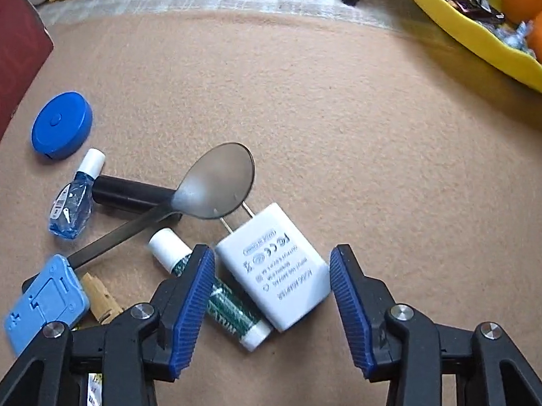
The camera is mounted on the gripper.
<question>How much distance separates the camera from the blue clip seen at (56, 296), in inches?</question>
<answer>Close to 4.9 inches.</answer>
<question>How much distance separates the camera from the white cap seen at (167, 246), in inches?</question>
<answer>Close to 5.3 inches.</answer>
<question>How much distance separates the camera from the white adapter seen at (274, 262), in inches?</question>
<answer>Close to 4.9 inches.</answer>
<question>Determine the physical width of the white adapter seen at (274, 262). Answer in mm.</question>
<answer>I'd estimate 46 millimetres.</answer>
